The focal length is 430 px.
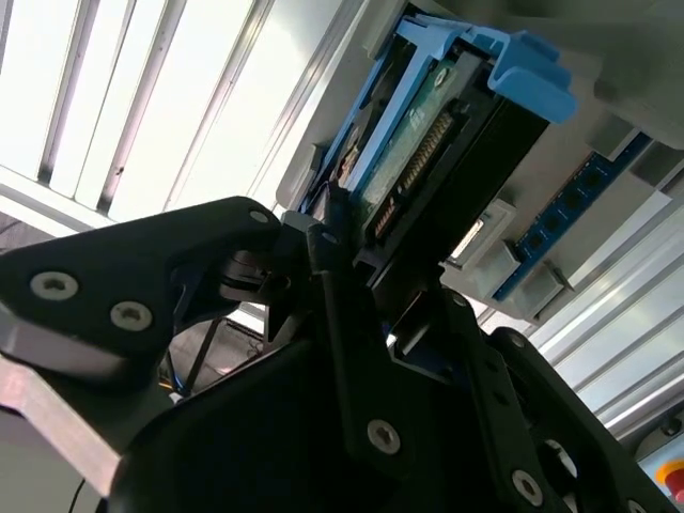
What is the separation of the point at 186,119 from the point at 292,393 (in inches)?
9.01

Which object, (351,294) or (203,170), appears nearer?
(351,294)

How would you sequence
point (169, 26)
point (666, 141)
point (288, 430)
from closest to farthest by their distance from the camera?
point (288, 430)
point (666, 141)
point (169, 26)

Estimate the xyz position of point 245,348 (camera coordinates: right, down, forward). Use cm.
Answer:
(-33.1, 33.0, 148.3)

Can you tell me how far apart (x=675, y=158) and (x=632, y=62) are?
0.168 m

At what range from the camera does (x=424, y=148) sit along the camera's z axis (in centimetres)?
10.7

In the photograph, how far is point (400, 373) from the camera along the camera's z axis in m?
0.090

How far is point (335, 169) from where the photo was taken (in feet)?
0.625

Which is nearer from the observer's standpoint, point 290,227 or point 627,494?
point 627,494

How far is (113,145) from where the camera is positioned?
26.7 centimetres

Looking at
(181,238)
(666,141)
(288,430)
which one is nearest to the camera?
(288,430)

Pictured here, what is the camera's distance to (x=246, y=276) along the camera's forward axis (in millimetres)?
106

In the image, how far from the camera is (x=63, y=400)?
6.1 cm

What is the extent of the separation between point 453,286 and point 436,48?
20.6 cm

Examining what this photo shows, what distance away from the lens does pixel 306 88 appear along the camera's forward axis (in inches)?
9.65

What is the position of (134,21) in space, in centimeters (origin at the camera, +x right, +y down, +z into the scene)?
(-11.3, -12.8, 23.0)

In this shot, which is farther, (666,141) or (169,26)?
(169,26)

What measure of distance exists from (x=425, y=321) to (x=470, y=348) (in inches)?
0.86

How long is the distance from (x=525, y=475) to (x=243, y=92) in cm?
23.8

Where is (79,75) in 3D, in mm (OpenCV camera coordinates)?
(-153, -105, 246)

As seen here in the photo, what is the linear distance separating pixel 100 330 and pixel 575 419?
9.9cm

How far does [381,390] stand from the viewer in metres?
0.073

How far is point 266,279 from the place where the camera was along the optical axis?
0.355 ft
